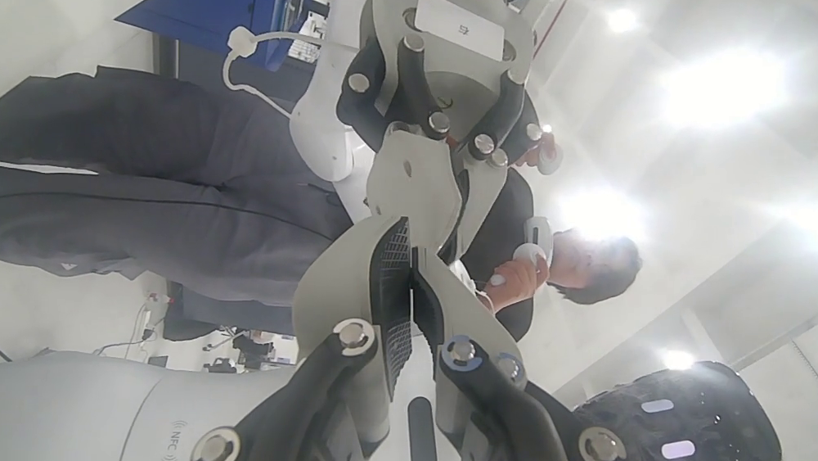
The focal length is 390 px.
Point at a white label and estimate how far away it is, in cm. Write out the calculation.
Position in the image: (443, 19)
Endpoints: (417, 8), (503, 43)
Apparent size = sqrt((503 - 417)^2 + (43 - 8)^2) = 93 px
Actual size ≈ 3.8 cm
Distance = focal length * actual size / apparent size = 390 * 3.8 / 93 = 15.9 cm
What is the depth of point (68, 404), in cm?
34.2
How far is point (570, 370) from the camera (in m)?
6.168
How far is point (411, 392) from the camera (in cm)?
39.4
